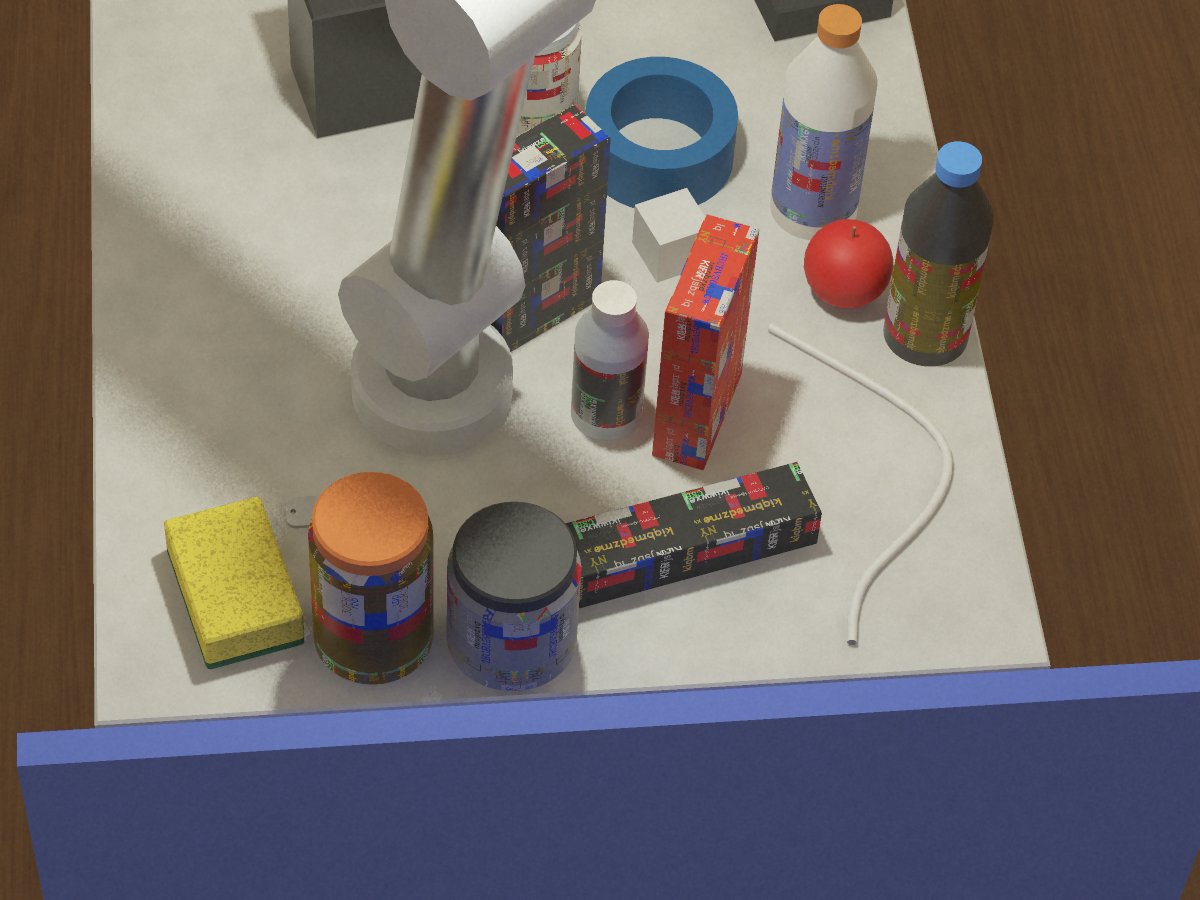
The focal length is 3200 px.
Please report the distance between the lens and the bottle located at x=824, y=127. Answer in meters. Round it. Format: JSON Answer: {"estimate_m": 2.3}
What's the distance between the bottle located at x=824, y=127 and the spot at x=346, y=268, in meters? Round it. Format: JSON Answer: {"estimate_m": 0.4}
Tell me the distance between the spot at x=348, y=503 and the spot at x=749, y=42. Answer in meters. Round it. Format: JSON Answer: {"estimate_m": 0.6}
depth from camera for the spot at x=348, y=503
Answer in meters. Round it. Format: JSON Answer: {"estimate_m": 2.0}
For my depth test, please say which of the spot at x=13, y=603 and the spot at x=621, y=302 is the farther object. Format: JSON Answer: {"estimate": "spot at x=13, y=603"}
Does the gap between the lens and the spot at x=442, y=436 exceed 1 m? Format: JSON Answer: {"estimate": true}
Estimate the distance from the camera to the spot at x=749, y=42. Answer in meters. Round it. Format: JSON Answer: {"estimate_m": 2.5}
